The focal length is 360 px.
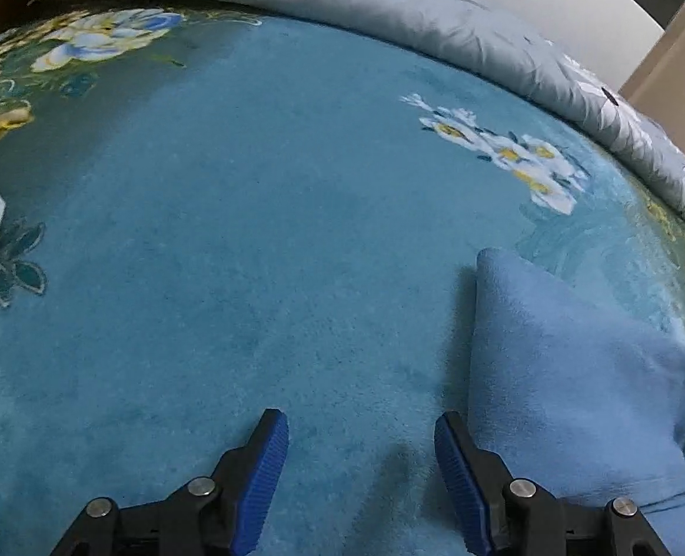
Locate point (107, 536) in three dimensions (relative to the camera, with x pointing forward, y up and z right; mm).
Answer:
(49, -52, -51)

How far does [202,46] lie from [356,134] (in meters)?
0.198

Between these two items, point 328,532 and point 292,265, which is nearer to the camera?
point 328,532

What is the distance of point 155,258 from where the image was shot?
5.65 inches

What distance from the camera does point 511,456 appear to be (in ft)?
0.360

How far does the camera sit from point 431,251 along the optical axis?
7.60 inches

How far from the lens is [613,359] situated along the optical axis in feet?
0.440

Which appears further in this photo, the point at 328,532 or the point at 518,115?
the point at 518,115

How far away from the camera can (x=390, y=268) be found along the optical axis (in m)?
0.177

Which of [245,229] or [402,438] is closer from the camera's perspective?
[402,438]

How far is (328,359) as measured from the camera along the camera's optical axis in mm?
140

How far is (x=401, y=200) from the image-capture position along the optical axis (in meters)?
0.211

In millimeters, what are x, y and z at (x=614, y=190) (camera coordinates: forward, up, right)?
(366, 128, 352)

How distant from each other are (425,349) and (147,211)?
14.8cm

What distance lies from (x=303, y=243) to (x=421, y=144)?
0.145m

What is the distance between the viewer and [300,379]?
0.434 feet

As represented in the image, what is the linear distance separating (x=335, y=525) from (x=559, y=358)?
0.113 m
